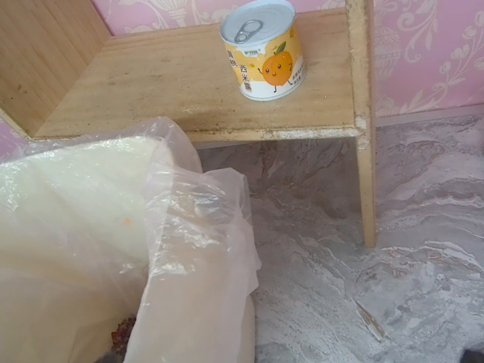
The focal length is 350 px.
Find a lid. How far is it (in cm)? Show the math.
Position in the image: (260, 20)
Edges: (223, 39), (292, 5)
Apparent size = √((292 − 223)² + (39 − 5)²) = 77 px
Real size ≈ 7.3 cm
Depth = focal length × real size ÷ apparent size = 350 × 7.3 ÷ 77 = 33.2 cm
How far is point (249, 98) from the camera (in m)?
0.363
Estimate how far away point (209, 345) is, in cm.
19.6
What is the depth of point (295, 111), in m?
0.338
